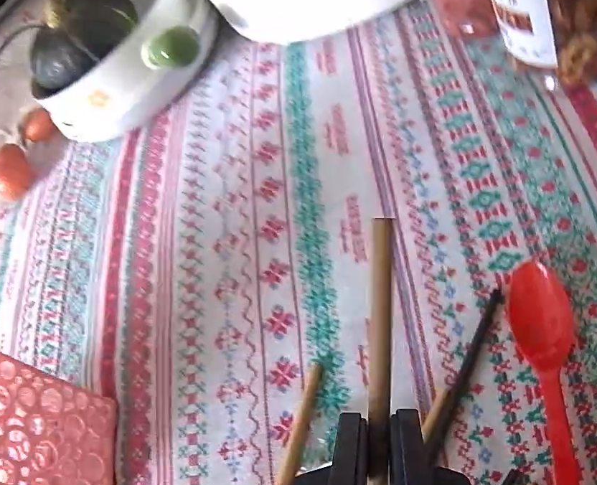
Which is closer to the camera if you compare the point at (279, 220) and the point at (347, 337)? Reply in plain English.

The point at (347, 337), by the look of it.

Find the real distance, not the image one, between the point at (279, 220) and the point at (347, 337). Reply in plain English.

Roughly 8.7 cm in a straight line.

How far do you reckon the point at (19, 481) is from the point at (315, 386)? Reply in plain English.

Around 16.0 cm, point to point.

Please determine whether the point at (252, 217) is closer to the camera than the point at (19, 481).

nope

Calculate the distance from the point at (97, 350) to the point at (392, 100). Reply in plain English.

Best guess: 24.6 cm.

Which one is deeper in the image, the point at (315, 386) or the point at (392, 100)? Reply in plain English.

The point at (392, 100) sits farther back.

